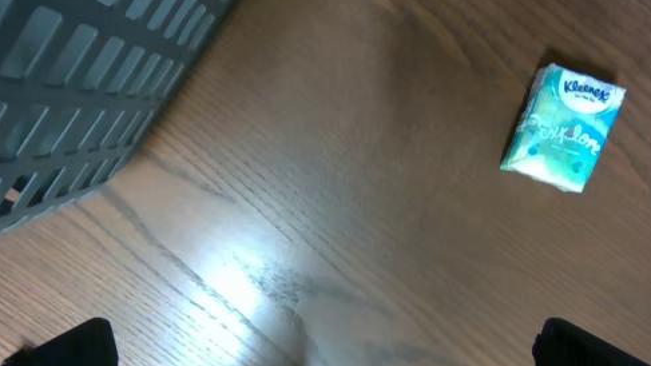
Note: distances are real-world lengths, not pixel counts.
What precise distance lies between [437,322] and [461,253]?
0.06 m

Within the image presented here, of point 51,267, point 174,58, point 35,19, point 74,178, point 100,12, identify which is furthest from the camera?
point 51,267

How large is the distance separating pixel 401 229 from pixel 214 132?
0.16m

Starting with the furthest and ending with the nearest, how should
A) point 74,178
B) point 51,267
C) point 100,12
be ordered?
point 51,267 > point 74,178 > point 100,12

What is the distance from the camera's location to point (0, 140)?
162 mm

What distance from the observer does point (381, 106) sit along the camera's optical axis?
1.050ft

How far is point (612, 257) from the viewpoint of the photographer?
1.047 feet

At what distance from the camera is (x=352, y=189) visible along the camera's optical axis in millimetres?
326

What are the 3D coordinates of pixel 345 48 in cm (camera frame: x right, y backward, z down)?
(1.5, -31.8, -9.8)

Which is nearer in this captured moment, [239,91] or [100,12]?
[100,12]

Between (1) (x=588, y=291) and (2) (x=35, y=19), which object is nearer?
(2) (x=35, y=19)

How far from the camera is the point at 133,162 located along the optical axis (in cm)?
33.4

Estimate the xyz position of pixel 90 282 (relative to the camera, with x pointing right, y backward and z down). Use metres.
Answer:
(-0.190, -0.344, 0.080)

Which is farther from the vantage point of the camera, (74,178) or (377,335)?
(377,335)

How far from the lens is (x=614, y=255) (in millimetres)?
319

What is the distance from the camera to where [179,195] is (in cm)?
33.4

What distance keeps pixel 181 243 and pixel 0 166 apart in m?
0.17

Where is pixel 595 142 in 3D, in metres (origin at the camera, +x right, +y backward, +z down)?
(0.175, -0.282, -0.026)

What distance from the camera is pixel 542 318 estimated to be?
1.069 feet

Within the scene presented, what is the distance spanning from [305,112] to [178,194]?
11.6 centimetres

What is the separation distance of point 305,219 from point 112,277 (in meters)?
0.16

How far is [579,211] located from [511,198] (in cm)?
5.1

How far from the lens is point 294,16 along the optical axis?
31.9 centimetres
